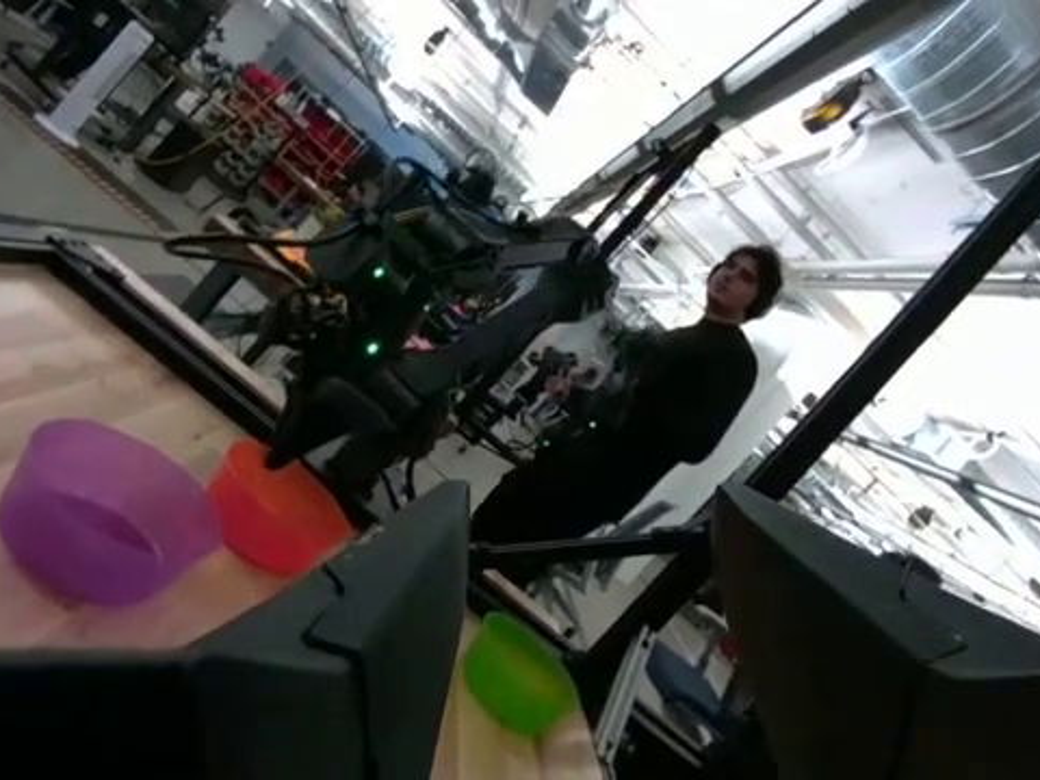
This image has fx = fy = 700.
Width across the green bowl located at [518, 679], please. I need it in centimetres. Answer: Around 10.6 cm
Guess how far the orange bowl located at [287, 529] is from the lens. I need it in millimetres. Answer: Around 533 mm
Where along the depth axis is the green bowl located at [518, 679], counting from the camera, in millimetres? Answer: Around 630 mm
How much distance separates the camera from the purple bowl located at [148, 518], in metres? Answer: Around 0.446 m
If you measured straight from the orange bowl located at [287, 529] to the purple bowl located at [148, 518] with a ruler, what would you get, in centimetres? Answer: Around 10.7 cm
